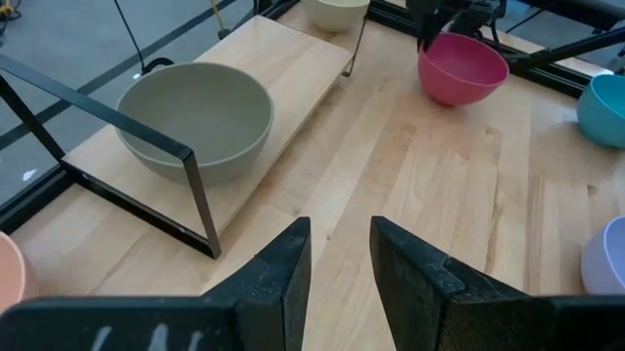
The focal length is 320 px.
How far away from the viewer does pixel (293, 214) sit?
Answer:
38.6 centimetres
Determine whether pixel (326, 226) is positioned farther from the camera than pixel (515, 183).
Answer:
No
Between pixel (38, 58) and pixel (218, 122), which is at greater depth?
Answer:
Pixel (38, 58)
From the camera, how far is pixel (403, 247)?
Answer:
8.0 centimetres
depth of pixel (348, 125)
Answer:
49.6 centimetres
